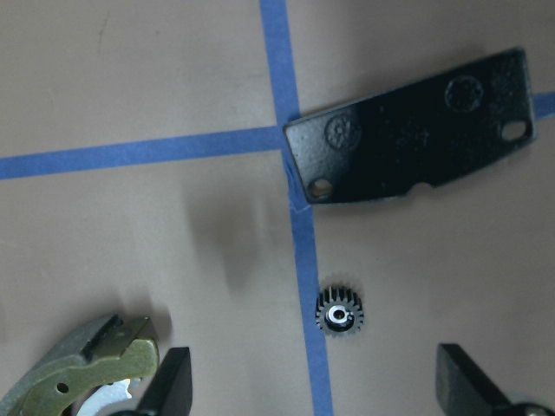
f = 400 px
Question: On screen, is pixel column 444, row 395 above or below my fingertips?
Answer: In the image, pixel column 444, row 395 is below the fingertips.

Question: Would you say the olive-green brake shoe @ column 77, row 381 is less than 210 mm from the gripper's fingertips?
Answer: yes

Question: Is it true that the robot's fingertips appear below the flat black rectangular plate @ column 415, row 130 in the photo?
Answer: Yes.

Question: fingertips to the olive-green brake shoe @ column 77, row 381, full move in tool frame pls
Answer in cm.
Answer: It's 10 cm left, 2 cm down and 2 cm forward in the gripper's frame.

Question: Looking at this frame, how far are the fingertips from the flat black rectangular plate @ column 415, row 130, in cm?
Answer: 10 cm, roughly.

